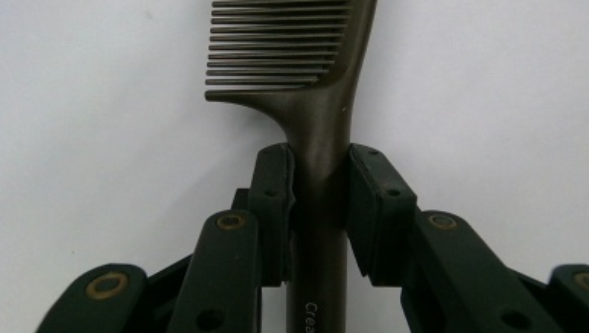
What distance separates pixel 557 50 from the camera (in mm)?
122

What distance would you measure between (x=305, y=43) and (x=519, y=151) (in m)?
0.091

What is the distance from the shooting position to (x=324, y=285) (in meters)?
0.092

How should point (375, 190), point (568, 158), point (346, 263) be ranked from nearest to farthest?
point (375, 190) → point (346, 263) → point (568, 158)

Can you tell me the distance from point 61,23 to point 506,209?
0.181 metres

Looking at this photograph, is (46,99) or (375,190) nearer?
(375,190)

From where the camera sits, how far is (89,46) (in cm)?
12.5

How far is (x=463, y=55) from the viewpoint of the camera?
12.2cm

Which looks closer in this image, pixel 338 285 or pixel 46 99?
pixel 338 285

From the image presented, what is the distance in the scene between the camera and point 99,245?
0.409ft

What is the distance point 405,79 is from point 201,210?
9.0cm

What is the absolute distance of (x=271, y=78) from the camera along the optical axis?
0.093m

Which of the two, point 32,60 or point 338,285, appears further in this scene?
point 32,60

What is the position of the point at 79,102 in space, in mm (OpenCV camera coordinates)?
(-81, -24, 125)

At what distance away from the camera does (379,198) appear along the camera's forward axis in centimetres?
7.4

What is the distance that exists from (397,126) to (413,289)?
0.067 metres

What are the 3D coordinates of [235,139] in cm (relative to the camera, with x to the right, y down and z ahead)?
(-2.2, -1.0, 12.4)

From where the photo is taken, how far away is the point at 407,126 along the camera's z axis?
12.3 centimetres

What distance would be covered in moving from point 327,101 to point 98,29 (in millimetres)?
96

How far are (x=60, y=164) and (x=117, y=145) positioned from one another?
0.024 metres

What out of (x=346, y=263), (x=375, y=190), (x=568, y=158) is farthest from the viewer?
(x=568, y=158)

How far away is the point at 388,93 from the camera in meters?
0.123

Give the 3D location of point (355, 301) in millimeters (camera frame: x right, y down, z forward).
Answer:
(23, 51, 123)
